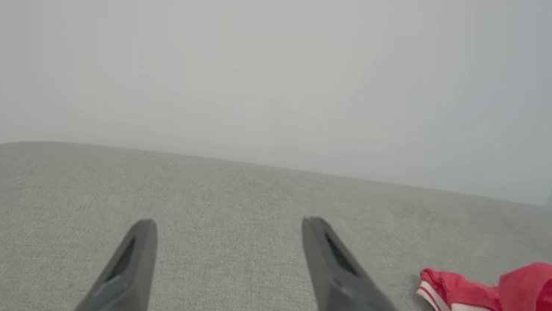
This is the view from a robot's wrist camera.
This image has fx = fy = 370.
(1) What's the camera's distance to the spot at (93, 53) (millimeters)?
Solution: 559 millimeters or so.
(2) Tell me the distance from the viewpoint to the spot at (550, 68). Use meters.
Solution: The camera is 0.691 meters from the spot at (550, 68).
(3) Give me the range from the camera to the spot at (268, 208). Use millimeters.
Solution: 394 millimeters from the camera.
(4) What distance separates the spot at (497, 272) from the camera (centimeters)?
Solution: It's about 36.2 centimeters away.
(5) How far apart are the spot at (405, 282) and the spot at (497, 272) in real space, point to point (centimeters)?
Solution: Around 10.4 centimeters.
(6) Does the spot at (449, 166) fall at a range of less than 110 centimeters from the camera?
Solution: yep
